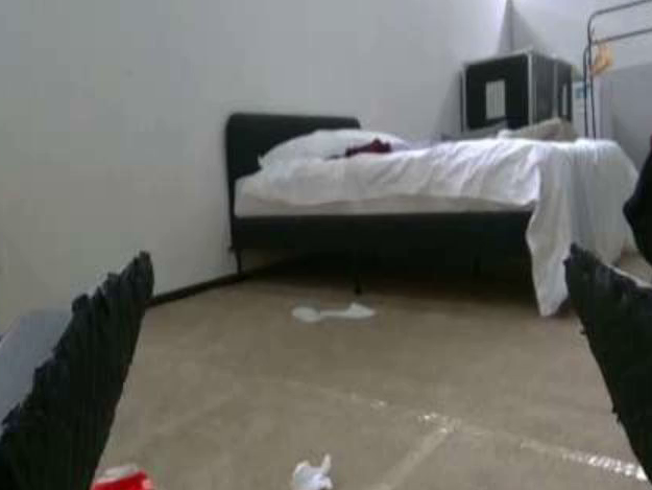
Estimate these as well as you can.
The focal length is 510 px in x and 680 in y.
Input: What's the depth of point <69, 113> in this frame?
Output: That's 100.6 inches.
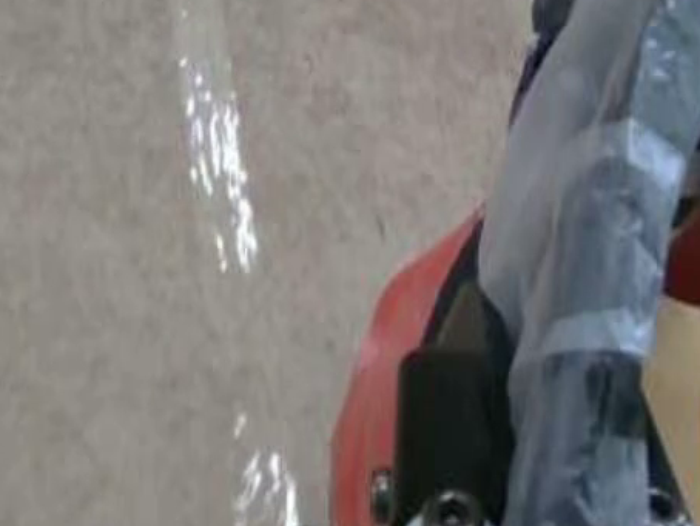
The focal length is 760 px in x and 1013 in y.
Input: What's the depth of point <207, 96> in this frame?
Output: That's 23.4 inches.
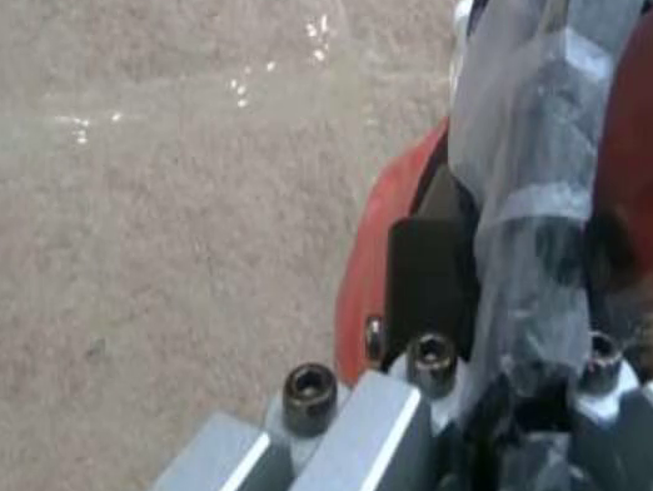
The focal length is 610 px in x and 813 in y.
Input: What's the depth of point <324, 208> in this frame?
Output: That's 20.3 inches.
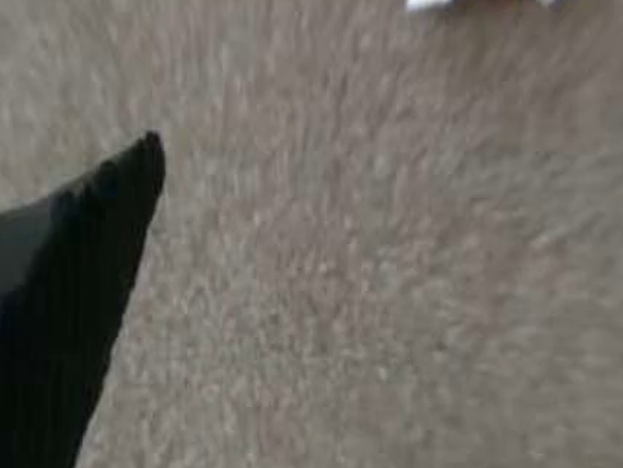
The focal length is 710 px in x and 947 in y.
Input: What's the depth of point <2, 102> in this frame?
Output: That's 9.2 inches.
